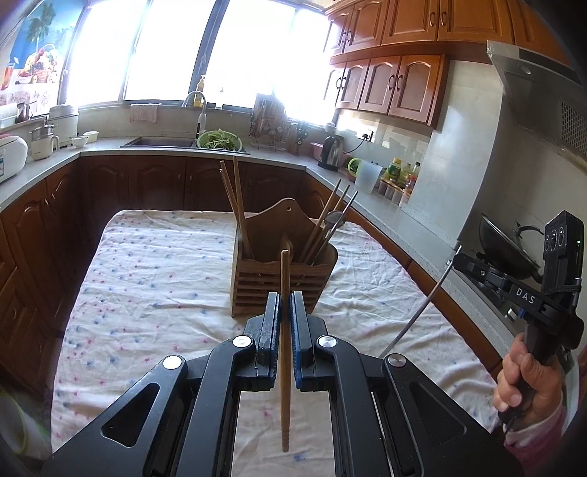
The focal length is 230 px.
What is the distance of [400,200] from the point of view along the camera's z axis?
1.078m

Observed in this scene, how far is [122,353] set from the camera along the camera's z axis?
0.736 ft

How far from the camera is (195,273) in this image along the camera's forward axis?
0.409 metres

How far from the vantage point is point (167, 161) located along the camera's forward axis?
3.535 ft

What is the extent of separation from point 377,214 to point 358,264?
1.171 feet

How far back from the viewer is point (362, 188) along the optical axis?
3.801 ft

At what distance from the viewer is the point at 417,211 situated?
949mm

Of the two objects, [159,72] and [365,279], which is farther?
[159,72]

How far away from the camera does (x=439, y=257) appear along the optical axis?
24.78 inches

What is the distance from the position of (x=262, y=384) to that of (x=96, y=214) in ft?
5.021

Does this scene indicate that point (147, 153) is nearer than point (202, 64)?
Yes

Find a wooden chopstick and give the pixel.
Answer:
(284, 367)

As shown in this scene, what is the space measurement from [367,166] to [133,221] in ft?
3.551

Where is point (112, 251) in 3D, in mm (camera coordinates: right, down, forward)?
(-365, 24, 385)

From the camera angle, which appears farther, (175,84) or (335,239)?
(175,84)

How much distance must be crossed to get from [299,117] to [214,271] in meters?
1.853

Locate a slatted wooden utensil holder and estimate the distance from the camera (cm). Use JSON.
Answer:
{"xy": [259, 269], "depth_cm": 30.5}

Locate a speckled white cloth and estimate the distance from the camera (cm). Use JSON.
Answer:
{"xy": [154, 279], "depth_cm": 36.3}

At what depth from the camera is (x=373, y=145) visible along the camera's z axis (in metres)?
1.508

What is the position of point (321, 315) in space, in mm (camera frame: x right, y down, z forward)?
(71, 136, 394)
